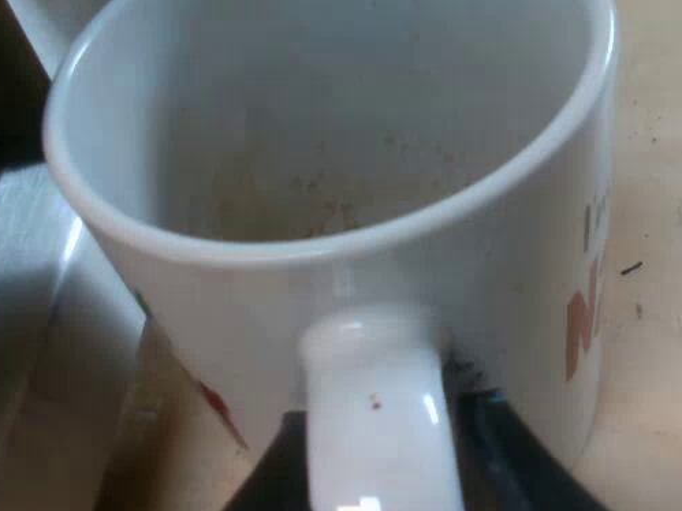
What distance is the spot at pixel (574, 19) from the camera at? 5.0 inches
So which is further, the spot at pixel (481, 73) or the spot at pixel (414, 312)? the spot at pixel (481, 73)
What's the range from the camera to the spot at pixel (464, 122)? 6.4 inches
For the spot at pixel (201, 370) and the spot at pixel (595, 500), which is farther from the camera? the spot at pixel (201, 370)
please estimate depth for the spot at pixel (160, 503) 7.3 inches
